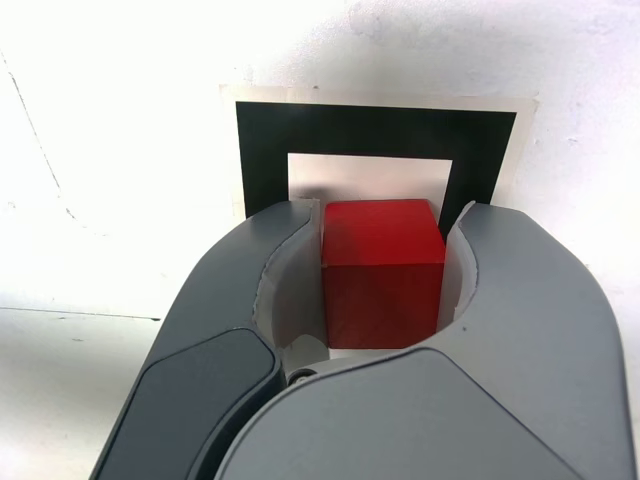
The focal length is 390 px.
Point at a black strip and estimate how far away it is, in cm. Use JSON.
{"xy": [274, 130], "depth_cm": 14.2}
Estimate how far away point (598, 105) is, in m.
0.130
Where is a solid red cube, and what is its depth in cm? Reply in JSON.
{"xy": [383, 247], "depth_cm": 12.6}
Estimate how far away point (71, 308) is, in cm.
20.0
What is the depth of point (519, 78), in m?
0.127
